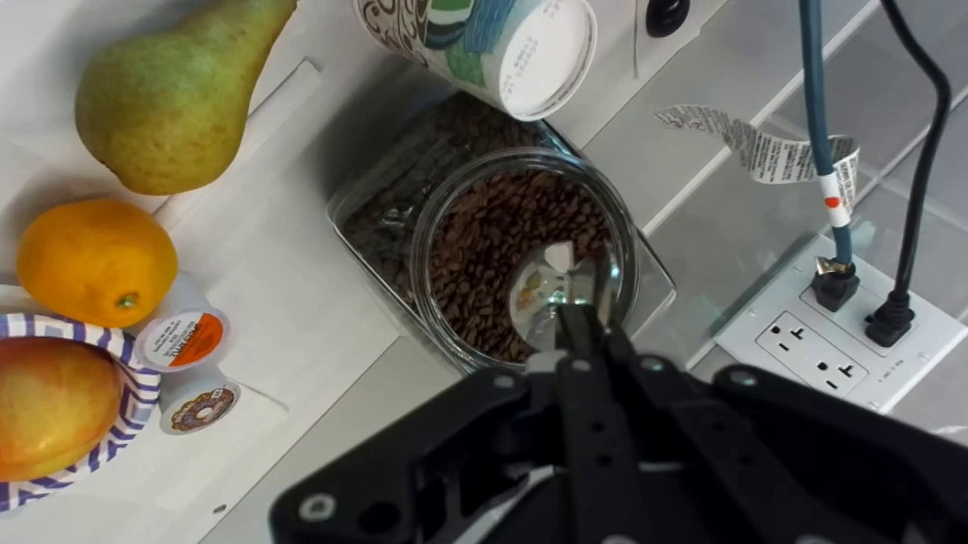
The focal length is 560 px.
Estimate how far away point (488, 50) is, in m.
0.245
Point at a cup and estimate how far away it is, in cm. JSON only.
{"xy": [509, 47], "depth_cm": 24.1}
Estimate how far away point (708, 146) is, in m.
0.481
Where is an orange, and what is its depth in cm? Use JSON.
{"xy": [95, 255], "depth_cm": 25.1}
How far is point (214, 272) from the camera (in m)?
0.356
